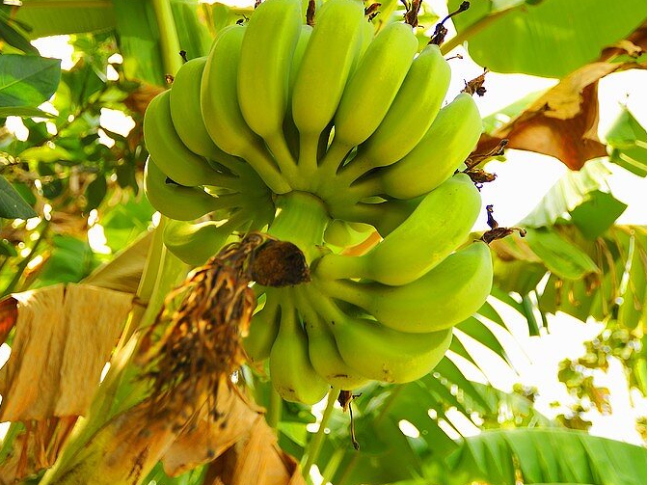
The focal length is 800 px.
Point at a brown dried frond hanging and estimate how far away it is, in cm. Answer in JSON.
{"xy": [203, 330], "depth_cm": 61.9}
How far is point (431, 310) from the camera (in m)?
0.70
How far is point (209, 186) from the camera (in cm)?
84.3
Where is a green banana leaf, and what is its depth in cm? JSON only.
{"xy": [596, 471], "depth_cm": 148.9}
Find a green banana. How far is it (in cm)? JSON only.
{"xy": [270, 72], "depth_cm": 72.2}
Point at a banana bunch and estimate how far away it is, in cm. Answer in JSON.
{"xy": [329, 188], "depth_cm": 76.3}
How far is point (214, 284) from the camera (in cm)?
61.7
